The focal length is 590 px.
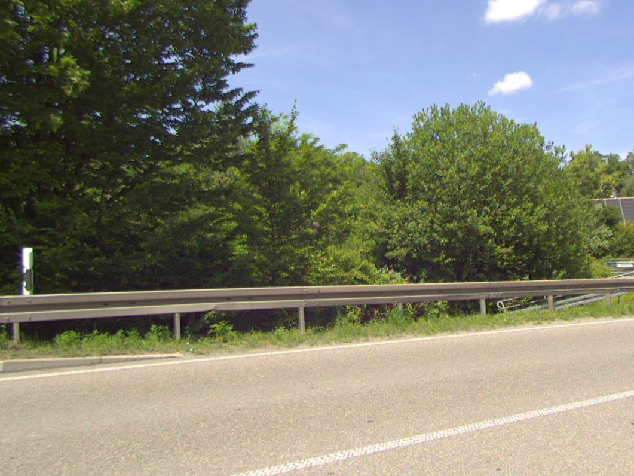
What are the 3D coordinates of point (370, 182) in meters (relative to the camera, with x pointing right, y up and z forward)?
(2.21, 2.16, 23.71)

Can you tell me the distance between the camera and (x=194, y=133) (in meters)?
11.5

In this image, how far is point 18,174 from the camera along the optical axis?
9940mm

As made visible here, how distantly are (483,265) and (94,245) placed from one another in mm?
15318

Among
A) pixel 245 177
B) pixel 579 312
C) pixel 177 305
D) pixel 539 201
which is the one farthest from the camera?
pixel 539 201

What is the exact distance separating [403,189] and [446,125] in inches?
124

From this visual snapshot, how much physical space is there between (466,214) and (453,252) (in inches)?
108

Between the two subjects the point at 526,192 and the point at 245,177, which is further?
the point at 526,192

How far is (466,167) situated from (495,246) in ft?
9.78

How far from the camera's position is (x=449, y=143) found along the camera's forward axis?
888 inches

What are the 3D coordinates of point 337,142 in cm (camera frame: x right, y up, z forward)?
(125, 540, 3449)

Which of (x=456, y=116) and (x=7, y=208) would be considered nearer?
(x=7, y=208)

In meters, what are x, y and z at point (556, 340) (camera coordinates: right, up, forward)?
(3.57, -1.47, 8.60)

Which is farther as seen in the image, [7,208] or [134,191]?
[134,191]

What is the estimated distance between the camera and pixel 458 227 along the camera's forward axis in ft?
67.4

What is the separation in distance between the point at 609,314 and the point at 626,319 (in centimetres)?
67

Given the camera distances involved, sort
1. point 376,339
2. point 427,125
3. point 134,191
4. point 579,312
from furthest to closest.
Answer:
point 427,125 > point 579,312 > point 134,191 > point 376,339

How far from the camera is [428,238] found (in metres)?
21.0

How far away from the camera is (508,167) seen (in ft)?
69.3

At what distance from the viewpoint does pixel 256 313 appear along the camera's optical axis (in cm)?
1322

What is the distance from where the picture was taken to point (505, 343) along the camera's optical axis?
8412mm

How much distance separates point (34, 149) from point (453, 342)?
744cm

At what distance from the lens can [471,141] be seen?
900 inches
